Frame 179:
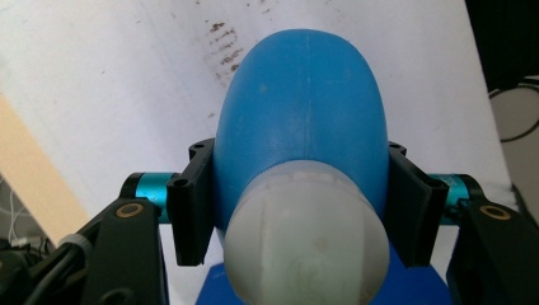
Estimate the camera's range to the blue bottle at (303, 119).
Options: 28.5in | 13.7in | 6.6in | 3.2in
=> 3.2in
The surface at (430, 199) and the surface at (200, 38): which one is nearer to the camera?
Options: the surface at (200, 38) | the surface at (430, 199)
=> the surface at (430, 199)
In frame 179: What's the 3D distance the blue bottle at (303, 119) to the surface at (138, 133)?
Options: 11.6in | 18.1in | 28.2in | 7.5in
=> 11.6in
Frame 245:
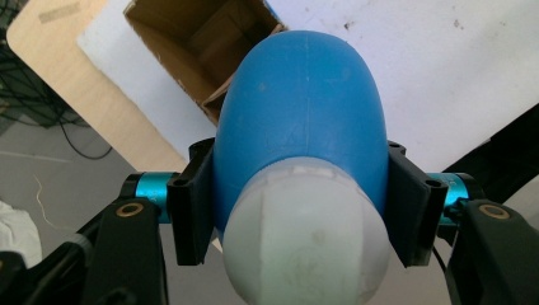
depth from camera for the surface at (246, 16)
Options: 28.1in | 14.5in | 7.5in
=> 14.5in
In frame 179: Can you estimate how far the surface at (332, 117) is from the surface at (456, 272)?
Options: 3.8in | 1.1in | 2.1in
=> 2.1in
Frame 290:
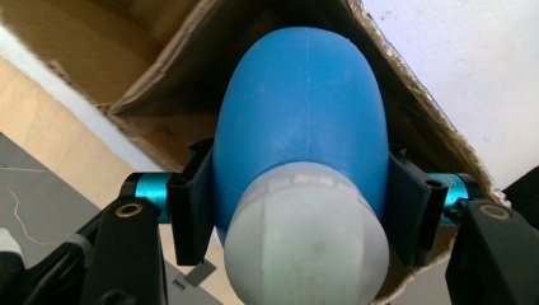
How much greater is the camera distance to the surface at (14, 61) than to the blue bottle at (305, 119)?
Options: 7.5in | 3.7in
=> 7.5in
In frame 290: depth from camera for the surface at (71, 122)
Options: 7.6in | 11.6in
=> 11.6in
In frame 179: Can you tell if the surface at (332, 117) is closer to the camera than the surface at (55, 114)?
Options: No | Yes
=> Yes
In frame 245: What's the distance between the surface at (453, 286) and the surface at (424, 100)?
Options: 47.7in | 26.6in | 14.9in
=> 14.9in
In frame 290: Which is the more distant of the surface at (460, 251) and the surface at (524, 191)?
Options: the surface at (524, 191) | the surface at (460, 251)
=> the surface at (524, 191)
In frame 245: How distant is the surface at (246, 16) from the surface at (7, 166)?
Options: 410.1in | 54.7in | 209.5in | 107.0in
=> 54.7in
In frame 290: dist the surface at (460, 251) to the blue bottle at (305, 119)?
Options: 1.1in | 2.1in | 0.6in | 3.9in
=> 2.1in
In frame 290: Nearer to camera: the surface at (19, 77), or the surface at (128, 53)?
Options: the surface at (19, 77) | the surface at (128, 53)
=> the surface at (128, 53)
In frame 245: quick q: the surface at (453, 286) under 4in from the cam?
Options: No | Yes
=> Yes
